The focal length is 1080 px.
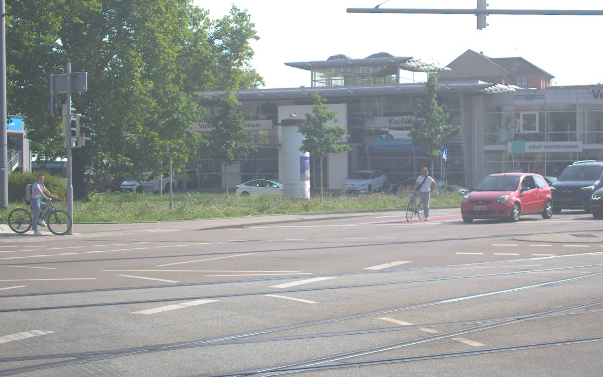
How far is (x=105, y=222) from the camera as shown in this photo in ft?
102

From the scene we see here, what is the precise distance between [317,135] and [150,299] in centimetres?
3393

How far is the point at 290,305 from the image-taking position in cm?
1200

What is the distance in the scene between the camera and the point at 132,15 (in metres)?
49.6

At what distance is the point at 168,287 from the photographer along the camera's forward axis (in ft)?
45.7

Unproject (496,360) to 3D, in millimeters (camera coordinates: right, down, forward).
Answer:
(1564, 1382, 8529)

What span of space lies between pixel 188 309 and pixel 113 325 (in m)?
1.40

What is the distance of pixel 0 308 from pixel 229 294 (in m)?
2.73

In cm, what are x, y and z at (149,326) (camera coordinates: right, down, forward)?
(-143, 135, 1026)

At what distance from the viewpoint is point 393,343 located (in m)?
9.40

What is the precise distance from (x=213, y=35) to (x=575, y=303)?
1678 inches

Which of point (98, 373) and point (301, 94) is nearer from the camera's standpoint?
point (98, 373)

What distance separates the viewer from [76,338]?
9.64 metres

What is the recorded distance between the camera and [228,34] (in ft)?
183

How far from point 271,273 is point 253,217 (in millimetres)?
19062

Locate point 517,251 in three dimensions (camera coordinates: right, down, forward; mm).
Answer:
(3936, 1195, 19465)

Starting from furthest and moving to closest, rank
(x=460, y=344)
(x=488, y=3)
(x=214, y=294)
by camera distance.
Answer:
(x=488, y=3)
(x=214, y=294)
(x=460, y=344)

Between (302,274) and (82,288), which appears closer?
(82,288)

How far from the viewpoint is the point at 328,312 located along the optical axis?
1140 centimetres

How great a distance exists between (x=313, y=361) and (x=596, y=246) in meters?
13.5

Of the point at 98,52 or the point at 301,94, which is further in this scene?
the point at 301,94

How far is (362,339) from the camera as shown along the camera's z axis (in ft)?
31.2

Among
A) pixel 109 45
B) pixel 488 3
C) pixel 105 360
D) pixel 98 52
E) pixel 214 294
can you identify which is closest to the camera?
pixel 105 360
